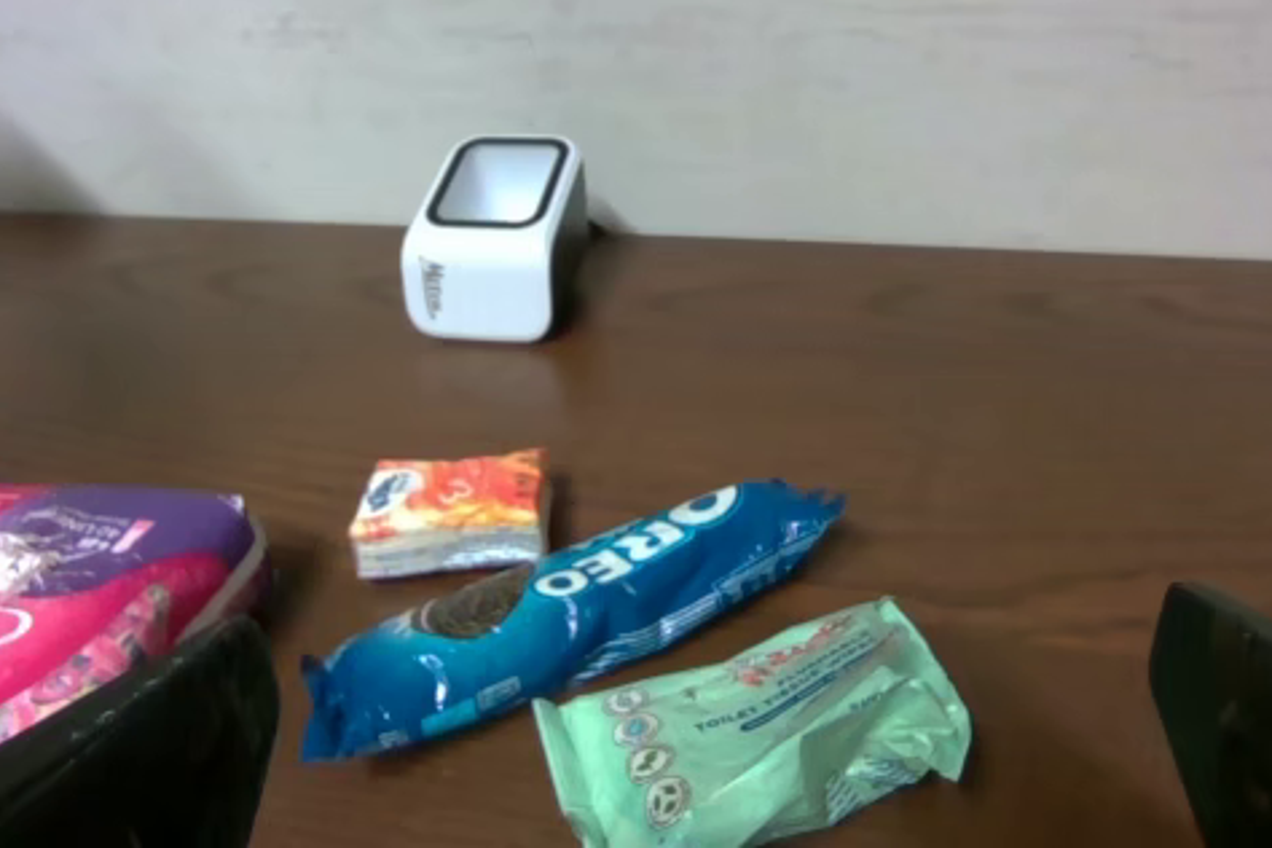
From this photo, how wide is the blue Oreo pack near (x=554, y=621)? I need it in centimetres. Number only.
4
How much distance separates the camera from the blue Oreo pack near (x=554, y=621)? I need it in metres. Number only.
0.28
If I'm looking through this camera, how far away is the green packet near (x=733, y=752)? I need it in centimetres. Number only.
23
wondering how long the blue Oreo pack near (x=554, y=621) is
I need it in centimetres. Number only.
19
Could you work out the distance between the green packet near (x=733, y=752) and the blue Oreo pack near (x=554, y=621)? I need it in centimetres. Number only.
8
